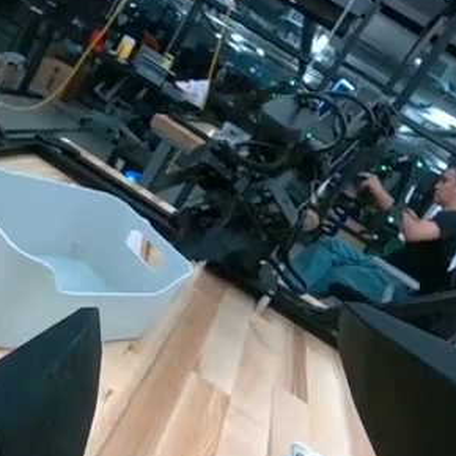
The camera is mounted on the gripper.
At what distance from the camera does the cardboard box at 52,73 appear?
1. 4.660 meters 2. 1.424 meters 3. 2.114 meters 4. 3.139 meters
1. 4.660 meters
